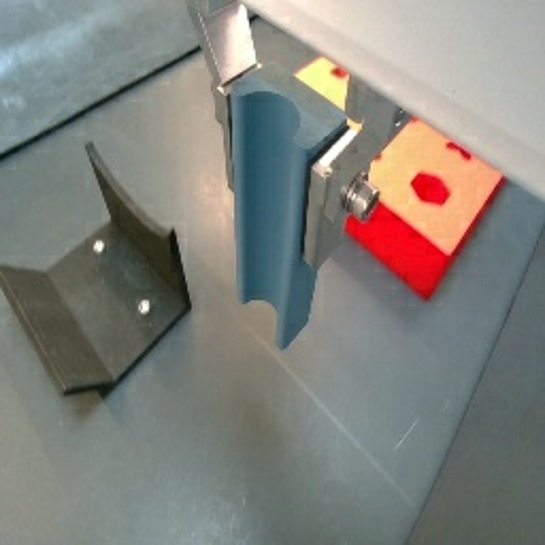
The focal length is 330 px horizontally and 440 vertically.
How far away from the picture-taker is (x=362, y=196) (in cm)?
10.7

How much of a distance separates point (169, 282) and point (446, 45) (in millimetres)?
256

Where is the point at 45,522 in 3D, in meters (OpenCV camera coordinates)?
(-0.144, 0.123, 0.215)

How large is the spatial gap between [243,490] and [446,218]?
0.23 meters

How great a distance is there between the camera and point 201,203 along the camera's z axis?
0.36 meters

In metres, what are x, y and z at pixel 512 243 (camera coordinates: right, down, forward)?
(0.251, -0.022, 0.335)

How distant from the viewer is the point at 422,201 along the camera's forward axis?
12.04 inches

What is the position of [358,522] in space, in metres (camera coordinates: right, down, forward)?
(0.061, 0.124, 0.217)

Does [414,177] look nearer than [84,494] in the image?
No

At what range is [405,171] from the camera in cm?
31.0

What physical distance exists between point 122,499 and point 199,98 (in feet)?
1.24

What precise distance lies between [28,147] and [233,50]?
0.40m

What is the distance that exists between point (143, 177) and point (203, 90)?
0.503 ft

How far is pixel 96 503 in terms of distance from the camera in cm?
22.1

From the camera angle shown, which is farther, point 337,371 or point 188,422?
point 337,371

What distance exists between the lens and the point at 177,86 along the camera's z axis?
1.556 ft

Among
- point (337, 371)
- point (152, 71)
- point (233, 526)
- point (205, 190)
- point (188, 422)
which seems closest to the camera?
point (233, 526)

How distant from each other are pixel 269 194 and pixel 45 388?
0.756 feet

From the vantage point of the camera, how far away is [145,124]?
429 millimetres

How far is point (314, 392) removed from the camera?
259 mm

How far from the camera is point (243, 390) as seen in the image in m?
0.26

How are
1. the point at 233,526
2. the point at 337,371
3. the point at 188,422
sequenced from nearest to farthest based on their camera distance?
the point at 233,526 < the point at 188,422 < the point at 337,371
